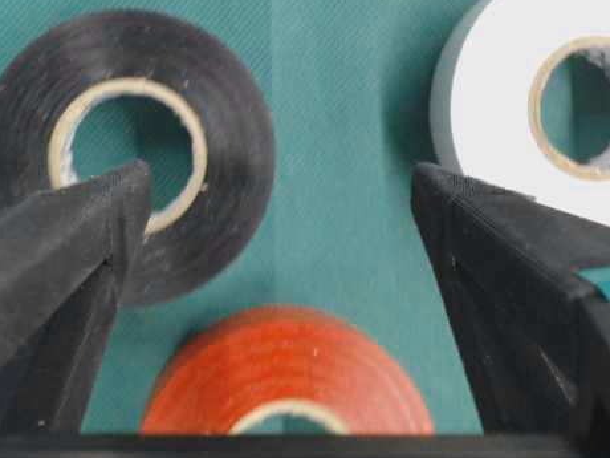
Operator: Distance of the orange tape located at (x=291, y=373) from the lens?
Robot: Roughly 0.201 metres.
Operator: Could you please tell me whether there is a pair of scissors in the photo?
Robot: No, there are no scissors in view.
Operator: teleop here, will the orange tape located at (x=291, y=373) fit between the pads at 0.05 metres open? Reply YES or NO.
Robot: YES.
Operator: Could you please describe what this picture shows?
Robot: The picture shows a black, a white and a reddish-orange roll of tape on a teal surface, with dark gripper fingers reaching in from the left and right sides.
